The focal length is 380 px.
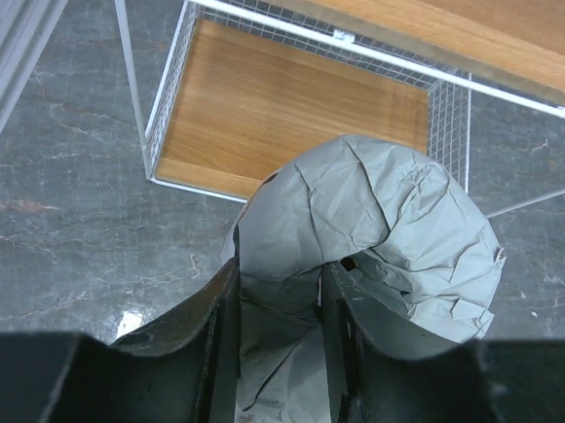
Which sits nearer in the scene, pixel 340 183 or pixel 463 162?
pixel 340 183

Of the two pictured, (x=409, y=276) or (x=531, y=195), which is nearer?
(x=409, y=276)

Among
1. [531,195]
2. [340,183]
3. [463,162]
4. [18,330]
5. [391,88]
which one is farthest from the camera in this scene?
[531,195]

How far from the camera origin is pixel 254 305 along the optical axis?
0.437ft

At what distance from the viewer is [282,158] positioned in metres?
0.402

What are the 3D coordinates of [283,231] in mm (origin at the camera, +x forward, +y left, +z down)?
(130, -1, 7)

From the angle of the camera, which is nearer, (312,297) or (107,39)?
(312,297)

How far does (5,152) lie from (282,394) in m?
0.351

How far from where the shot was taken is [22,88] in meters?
0.366

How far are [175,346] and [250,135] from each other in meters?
0.349

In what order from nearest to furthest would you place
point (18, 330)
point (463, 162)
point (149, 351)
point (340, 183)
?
point (149, 351) < point (340, 183) < point (18, 330) < point (463, 162)

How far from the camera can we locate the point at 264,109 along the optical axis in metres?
0.411

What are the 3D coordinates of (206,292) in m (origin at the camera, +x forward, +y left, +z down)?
(0.105, 0.021, 0.022)

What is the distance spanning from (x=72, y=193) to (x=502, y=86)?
13.69 inches

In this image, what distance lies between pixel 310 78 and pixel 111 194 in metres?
0.249

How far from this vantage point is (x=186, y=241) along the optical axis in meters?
0.367

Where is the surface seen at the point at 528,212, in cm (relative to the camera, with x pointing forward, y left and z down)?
(48.7, -32.1, 0.1)

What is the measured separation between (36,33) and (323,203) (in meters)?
0.406

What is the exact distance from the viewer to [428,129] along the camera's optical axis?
46.3 cm

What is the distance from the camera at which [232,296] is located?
0.108 m

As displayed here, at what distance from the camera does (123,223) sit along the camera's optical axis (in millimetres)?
357

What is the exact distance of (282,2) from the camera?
0.542 feet

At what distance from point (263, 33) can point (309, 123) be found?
0.115 meters
